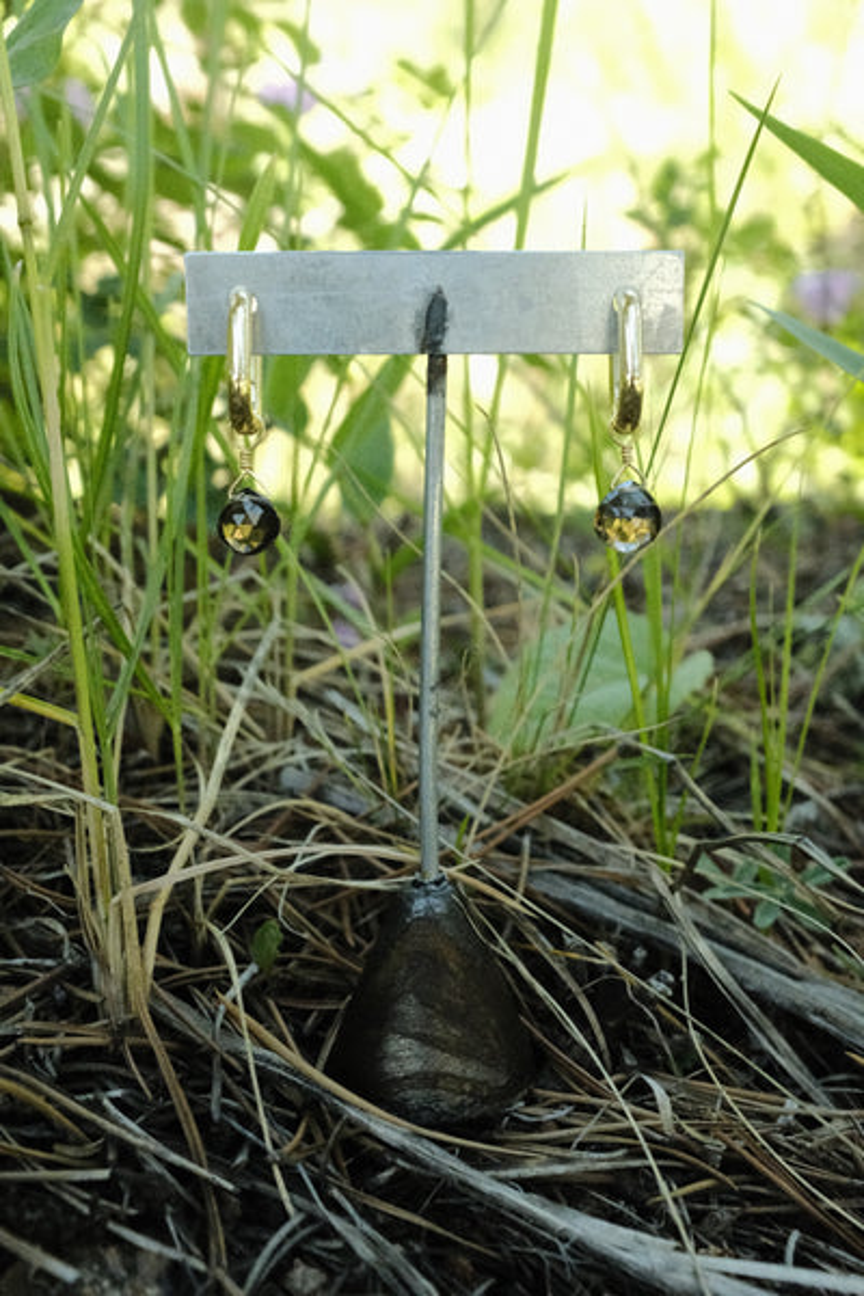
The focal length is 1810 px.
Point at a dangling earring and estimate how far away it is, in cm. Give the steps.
Location: (249, 433)
Edges: (240, 288), (247, 554)
Apparent span = sqrt((247 - 240)^2 + (554 - 288)^2) = 266 px
Real span ≈ 3.9 cm
Distance from the camera = focal length * real span / apparent span = 1810 * 3.9 / 266 = 26.5 cm
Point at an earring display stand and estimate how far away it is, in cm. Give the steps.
Location: (433, 312)
Edges: (433, 253), (433, 1122)
Apparent span = 1122 - 253 = 869 px
Real span ≈ 12.8 cm
Distance from the camera = focal length * real span / apparent span = 1810 * 12.8 / 869 = 26.7 cm
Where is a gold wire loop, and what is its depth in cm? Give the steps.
Location: (245, 368)
Edges: (240, 288), (249, 439)
Apparent span = sqrt((249 - 240)^2 + (439 - 288)^2) = 151 px
Real span ≈ 2.2 cm
Distance from the camera = focal length * real span / apparent span = 1810 * 2.2 / 151 = 26.4 cm
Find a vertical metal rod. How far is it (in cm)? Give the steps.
Location: (433, 590)
Edges: (428, 880), (437, 292)
Apparent span = sqrt((437 - 428)^2 + (880 - 292)^2) = 588 px
Real span ≈ 9.1 cm
Distance from the camera = focal length * real span / apparent span = 1810 * 9.1 / 588 = 28.0 cm
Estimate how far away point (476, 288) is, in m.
0.26
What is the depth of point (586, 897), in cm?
31.3
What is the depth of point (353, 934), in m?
0.30
